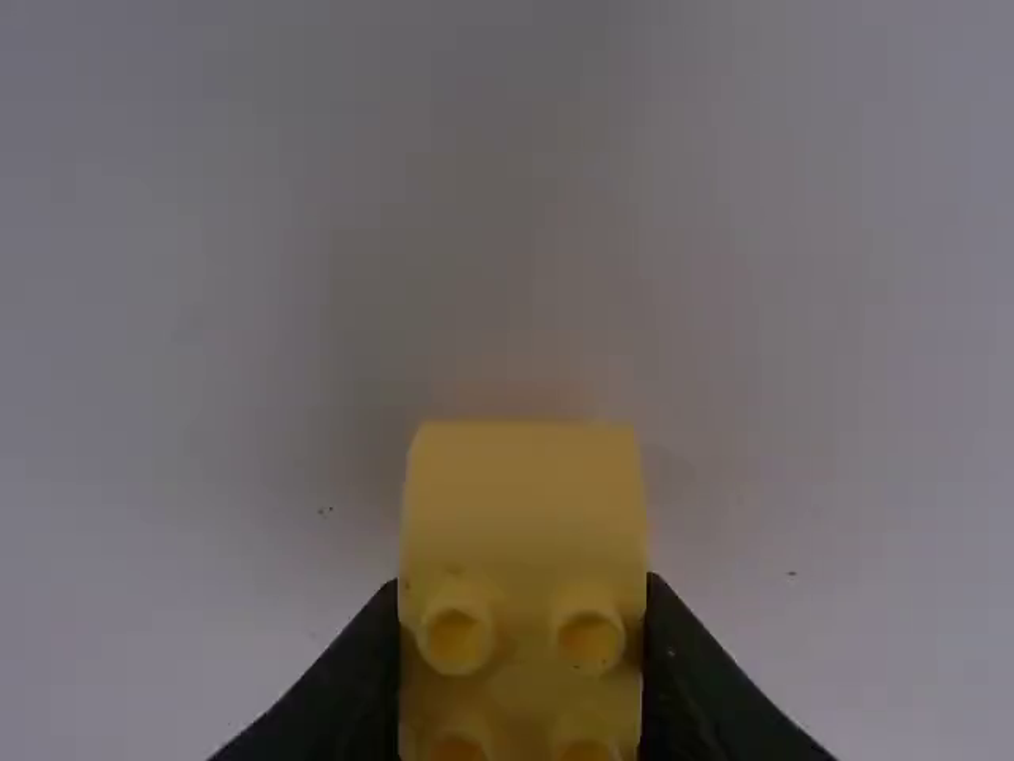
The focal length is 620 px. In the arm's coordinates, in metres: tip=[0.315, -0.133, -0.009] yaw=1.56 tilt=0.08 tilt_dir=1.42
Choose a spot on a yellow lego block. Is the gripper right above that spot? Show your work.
Yellow lego block: pixel (523, 582)
Going straight down, the gripper lands at: (523, 611)
Error right in the picture ≈ 0.000 m
Error up in the picture ≈ 0.015 m
Picture right, in the arm's axes = (cos(yaw), sin(yaw)) = (cos(1.56), sin(1.56)) = (0.011, 1.000)
Picture up, in the arm's axes = (-sin(yaw), cos(yaw)) = (-1.000, 0.011)
Move = error right × picture right + error up × picture up = 0.000 × (0.011, 1.000) + 0.015 × (-1.000, 0.011) = (-0.015, 0.000) m
Goal = tip + move = (0.315, -0.133) + (-0.015, 0.000) = (0.300, -0.133) m
Distance to move = √((-0.015)² + 0.000²) = 0.015 m
Lined up (within 0.02 m)? 0.015 < 0.02, so yes
